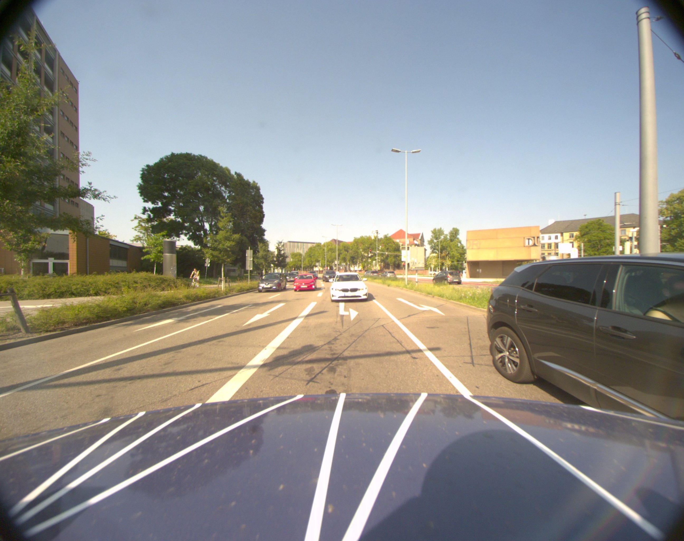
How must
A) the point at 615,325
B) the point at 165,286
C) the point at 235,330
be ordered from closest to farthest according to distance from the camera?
the point at 615,325
the point at 235,330
the point at 165,286

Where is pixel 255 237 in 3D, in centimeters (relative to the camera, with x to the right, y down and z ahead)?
(-1557, -634, 4265)

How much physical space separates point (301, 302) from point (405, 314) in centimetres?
617

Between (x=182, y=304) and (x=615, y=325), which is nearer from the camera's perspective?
(x=615, y=325)

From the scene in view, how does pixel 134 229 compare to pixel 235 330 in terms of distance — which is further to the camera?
pixel 134 229

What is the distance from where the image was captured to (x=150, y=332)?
7.15 metres

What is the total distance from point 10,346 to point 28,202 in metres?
3.54

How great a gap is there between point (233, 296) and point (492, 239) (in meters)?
36.4

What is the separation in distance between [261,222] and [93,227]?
31.6 meters

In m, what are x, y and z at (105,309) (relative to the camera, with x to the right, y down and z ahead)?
(-8.19, 1.26, 8.27)

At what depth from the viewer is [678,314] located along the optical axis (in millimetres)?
2311

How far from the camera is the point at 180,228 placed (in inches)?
1341

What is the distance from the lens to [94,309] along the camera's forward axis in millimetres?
7811

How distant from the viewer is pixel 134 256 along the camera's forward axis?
106 feet

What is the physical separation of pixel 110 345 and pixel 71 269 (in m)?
21.4

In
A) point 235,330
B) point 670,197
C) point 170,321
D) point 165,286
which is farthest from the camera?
point 670,197

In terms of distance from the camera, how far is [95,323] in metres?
7.89

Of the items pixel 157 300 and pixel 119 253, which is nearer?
pixel 157 300

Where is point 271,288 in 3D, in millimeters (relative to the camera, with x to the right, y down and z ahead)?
(-5733, 1220, 19253)

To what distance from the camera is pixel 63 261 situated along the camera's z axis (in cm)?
1949

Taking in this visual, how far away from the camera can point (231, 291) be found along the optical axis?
1782 cm

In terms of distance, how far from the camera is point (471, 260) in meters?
37.4

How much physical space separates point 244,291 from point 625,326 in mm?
20252
